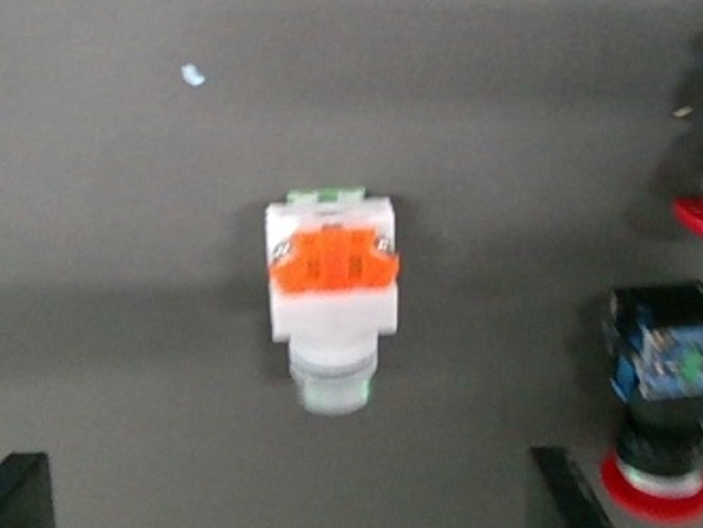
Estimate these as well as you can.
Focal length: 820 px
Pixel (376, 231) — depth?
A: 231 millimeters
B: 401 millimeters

A

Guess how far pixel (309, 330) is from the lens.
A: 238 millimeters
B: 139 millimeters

A

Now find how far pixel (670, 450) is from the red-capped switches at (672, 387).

25 millimeters.

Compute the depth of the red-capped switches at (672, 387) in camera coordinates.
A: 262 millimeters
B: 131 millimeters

A

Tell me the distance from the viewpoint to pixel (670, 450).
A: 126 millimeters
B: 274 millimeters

B

